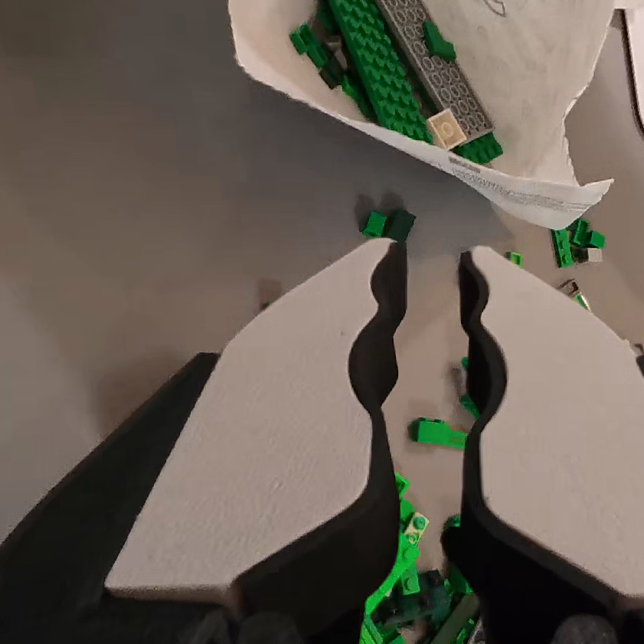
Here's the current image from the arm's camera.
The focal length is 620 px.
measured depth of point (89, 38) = 27.0 cm.
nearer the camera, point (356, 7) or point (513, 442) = Point (513, 442).
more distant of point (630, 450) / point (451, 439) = Point (451, 439).
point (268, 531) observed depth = 7.1 cm.
